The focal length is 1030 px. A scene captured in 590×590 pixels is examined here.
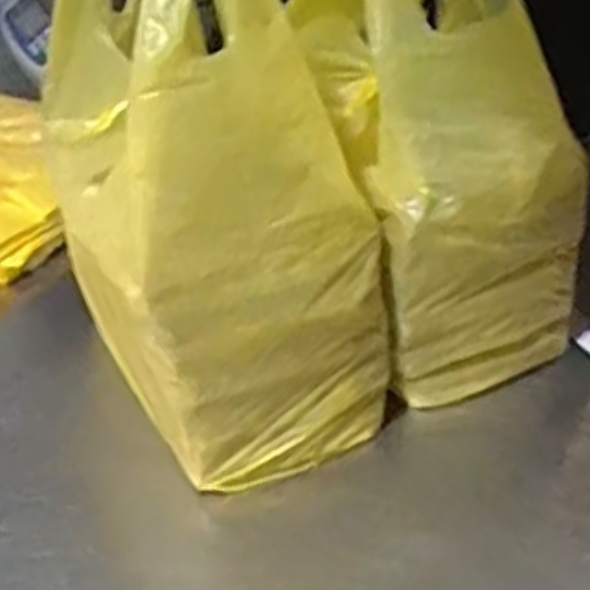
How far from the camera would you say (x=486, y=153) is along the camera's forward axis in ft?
1.983

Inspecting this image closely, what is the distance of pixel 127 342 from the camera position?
2.003 feet

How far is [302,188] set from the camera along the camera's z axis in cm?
58.1

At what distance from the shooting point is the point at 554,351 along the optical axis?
0.739 meters

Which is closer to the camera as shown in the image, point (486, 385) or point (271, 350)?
point (271, 350)

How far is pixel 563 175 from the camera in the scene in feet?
2.106

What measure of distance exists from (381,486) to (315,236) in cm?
17.8

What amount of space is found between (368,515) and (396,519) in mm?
17

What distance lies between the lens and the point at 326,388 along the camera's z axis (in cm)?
64.9

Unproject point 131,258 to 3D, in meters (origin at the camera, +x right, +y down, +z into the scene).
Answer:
(-0.095, -0.021, 0.597)

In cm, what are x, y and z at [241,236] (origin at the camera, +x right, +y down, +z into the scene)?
(-3.0, -3.3, 57.8)

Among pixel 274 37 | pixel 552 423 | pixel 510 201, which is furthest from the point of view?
pixel 552 423

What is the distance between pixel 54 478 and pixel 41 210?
10.90 inches

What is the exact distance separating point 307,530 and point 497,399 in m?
0.171

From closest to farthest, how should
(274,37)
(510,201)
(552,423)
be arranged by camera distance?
(274,37)
(510,201)
(552,423)

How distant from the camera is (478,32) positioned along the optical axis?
602 millimetres

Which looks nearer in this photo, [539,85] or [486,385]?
[539,85]

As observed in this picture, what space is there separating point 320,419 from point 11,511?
218mm

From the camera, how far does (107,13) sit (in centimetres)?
65.2

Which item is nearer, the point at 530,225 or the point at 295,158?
the point at 295,158

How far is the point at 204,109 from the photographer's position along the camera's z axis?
1.793 feet

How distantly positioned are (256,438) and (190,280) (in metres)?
0.121

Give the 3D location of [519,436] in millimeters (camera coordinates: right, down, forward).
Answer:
(149, 95, 692)
